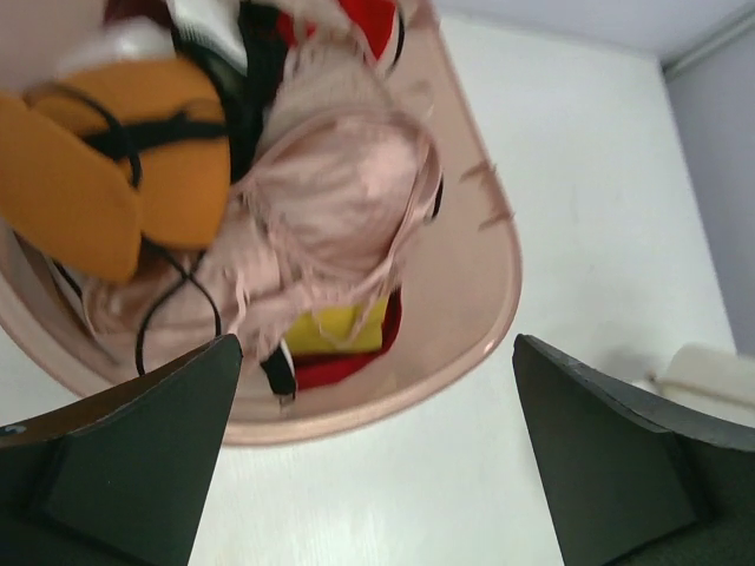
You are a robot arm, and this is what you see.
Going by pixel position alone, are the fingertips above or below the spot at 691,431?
The fingertips appear above the spot at 691,431 in the 2D image.
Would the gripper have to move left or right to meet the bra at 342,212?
Left for the bra at 342,212.
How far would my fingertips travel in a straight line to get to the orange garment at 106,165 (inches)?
Around 6.6 in to the orange garment at 106,165.
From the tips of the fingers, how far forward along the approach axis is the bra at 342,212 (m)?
0.157 m.
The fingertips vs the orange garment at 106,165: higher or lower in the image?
The fingertips are lower in the image.
